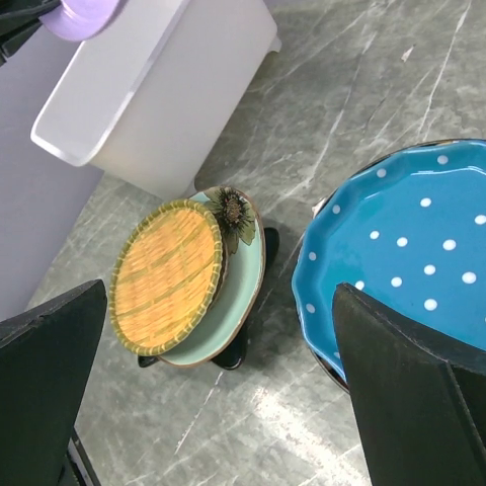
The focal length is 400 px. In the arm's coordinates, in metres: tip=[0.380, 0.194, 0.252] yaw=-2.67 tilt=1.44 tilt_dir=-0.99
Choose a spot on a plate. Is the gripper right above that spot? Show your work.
Plate: pixel (437, 230)
Spot straight below the gripper: (414, 384)
Offset right in the image ≈ 0.054 m
Offset up in the image ≈ 0.093 m
Image right, in the arm's axes = (cos(yaw), sin(yaw)) = (cos(-2.67), sin(-2.67)) = (-0.891, -0.454)
Image up, in the arm's axes = (-sin(yaw), cos(yaw)) = (0.454, -0.891)
Move = offset right × image right + offset up × image up = 0.054 × (-0.891, -0.454) + 0.093 × (0.454, -0.891) = (-0.006, -0.107) m
Target = tip + move = (0.380, 0.194) + (-0.006, -0.107) = (0.374, 0.087) m
Distance to move = √((-0.006)² + (-0.107)²) = 0.107 m
Lined up (within 0.02 m)? 0.107 ≥ 0.02, so no
